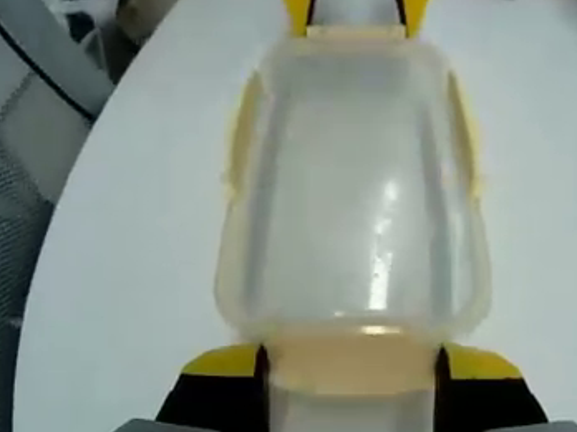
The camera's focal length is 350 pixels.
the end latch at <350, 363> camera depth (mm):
113
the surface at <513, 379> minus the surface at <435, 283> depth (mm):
-82
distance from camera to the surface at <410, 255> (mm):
161
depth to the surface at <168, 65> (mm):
279
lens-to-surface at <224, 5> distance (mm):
318
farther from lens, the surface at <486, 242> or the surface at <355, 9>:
surface at <355, 9>
